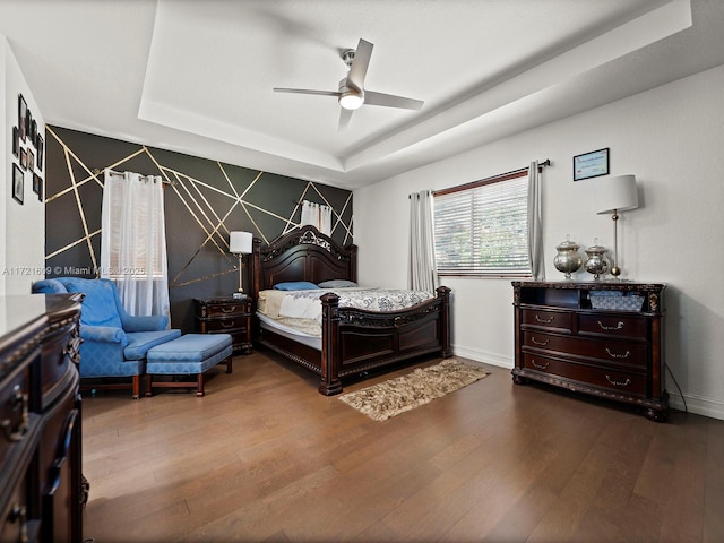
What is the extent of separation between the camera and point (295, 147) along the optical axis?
4453 mm

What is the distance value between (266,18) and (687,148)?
342 cm

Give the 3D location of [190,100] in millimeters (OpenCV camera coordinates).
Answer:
(-1741, -1741, 3287)

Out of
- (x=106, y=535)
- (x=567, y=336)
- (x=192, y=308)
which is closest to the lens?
(x=106, y=535)

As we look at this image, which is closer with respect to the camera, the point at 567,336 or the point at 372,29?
the point at 372,29

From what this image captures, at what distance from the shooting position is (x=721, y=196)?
249 centimetres

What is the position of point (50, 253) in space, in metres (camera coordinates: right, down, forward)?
(-3.25, -0.18, 3.38)

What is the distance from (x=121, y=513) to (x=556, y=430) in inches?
104

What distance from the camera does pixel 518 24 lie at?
91.7 inches

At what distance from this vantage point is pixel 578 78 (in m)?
2.59

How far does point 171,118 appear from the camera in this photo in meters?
3.45

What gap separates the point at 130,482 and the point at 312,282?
3717mm

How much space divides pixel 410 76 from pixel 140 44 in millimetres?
2103

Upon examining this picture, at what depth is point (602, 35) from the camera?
2398 millimetres

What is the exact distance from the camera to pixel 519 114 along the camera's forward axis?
3.18 m

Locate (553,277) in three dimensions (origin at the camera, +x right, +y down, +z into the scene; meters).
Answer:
(2.02, 0.07, 3.42)

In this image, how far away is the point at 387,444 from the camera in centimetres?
213

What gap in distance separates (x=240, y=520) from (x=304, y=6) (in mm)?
3000

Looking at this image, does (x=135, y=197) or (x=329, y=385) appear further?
(x=135, y=197)

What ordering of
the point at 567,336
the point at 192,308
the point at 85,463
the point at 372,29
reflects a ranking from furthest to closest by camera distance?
the point at 192,308, the point at 567,336, the point at 372,29, the point at 85,463

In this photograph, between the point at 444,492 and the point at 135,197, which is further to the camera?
the point at 135,197

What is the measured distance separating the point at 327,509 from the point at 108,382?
2848 millimetres

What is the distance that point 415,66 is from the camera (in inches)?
110
